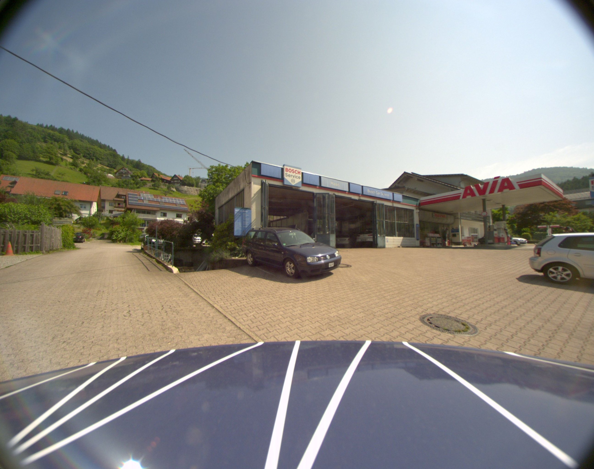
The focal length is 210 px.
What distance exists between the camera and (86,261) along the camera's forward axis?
35.4 ft

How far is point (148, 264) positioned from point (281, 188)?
7.88 metres

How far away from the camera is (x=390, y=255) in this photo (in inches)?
470

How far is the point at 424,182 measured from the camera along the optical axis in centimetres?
2771

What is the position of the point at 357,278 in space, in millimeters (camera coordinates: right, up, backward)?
(1866, -1327, -6602)

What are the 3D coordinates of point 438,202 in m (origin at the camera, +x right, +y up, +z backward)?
(12.75, 3.14, -18.92)

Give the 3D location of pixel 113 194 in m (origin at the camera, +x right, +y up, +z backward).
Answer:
(-66.81, 15.15, -75.60)

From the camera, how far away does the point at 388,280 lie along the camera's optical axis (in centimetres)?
640

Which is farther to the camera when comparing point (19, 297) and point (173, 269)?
point (173, 269)

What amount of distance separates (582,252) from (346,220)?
858 inches

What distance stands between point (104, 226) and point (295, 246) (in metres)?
64.6

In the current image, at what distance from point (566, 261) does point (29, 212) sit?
33.8 m

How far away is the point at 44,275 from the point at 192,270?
1037 cm

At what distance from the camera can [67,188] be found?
5268 centimetres

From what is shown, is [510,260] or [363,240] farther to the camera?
[363,240]

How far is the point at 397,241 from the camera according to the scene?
18.4m

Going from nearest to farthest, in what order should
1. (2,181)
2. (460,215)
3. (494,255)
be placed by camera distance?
(494,255), (460,215), (2,181)

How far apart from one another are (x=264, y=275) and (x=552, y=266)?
28.3 ft

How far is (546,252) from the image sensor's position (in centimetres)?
602

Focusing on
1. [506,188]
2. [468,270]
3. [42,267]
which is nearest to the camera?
[468,270]

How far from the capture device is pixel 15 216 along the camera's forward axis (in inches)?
698

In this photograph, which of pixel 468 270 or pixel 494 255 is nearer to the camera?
pixel 468 270

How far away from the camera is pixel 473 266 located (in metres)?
8.92
